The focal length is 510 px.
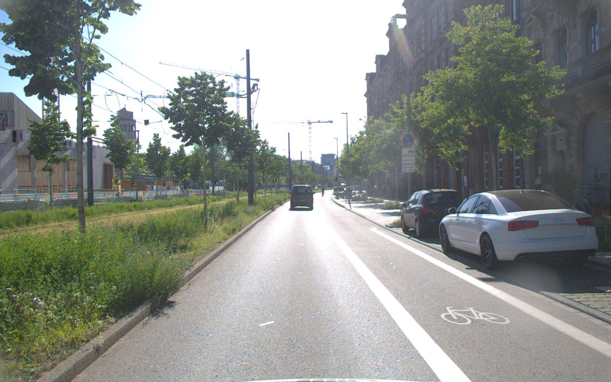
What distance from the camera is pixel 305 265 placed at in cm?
1031

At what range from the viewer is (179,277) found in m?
6.96

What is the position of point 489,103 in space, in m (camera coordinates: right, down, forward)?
(6.22, -2.79, 17.84)

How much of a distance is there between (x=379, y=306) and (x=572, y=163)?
1817 centimetres

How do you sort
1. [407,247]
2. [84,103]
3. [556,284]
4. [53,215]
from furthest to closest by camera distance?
[53,215] > [407,247] > [556,284] > [84,103]

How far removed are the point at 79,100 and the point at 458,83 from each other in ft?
41.8

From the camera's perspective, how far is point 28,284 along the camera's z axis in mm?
5684

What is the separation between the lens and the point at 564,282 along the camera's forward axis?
8.11 m

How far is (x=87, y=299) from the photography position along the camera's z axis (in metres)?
6.02

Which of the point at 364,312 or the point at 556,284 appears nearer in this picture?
the point at 364,312

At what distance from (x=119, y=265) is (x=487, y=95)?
1386 cm

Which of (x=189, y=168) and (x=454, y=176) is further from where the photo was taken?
(x=189, y=168)

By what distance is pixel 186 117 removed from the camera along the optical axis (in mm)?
17637

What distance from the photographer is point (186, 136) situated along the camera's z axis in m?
17.2

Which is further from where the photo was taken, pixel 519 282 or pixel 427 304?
pixel 519 282

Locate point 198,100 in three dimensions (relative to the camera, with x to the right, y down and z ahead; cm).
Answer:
(-368, -273, 1684)

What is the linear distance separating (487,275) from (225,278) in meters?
4.64

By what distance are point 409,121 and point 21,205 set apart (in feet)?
65.1

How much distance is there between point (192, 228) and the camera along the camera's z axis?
15.1m

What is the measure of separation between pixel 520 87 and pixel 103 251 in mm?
13412

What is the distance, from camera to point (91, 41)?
751cm

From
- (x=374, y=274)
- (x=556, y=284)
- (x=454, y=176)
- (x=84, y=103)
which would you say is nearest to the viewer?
(x=84, y=103)

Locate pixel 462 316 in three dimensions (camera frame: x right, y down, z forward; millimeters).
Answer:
(1835, 1485, 6203)
